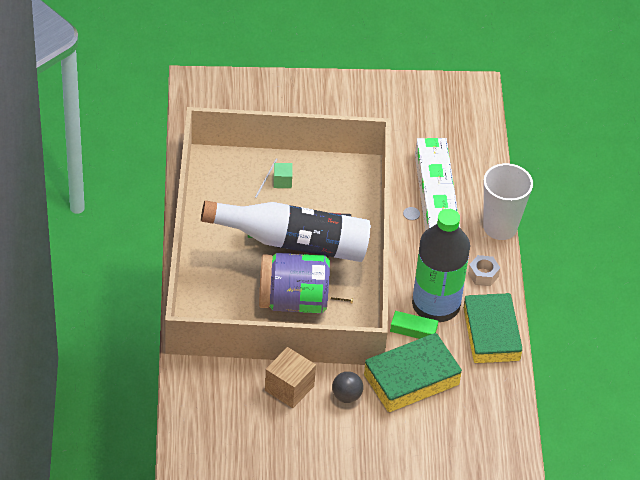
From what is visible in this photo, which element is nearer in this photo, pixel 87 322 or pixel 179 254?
pixel 179 254

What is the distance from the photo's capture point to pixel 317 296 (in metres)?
2.88

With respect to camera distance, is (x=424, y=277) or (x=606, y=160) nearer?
(x=424, y=277)

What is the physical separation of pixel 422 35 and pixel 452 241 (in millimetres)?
1645

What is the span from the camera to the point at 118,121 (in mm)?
4212

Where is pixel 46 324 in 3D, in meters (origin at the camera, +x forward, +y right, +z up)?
(3.527, -0.460, -0.142)

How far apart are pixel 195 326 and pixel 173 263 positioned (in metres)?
0.11

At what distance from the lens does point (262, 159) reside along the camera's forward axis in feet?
10.23

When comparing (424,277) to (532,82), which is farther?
(532,82)

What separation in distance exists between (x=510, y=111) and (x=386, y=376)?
1550 millimetres

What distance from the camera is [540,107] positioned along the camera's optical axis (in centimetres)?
429.7

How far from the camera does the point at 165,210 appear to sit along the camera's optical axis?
3.05m

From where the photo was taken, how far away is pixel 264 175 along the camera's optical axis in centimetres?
309.8

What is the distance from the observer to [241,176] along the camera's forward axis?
3095mm

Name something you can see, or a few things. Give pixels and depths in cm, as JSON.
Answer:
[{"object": "bottle", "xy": [441, 268], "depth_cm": 284.9}, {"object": "block", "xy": [290, 377], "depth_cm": 280.3}]

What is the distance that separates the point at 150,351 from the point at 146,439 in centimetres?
19.6

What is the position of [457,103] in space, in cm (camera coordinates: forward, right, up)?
(321.9, 21.1, 21.0)

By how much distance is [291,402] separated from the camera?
111.10 inches
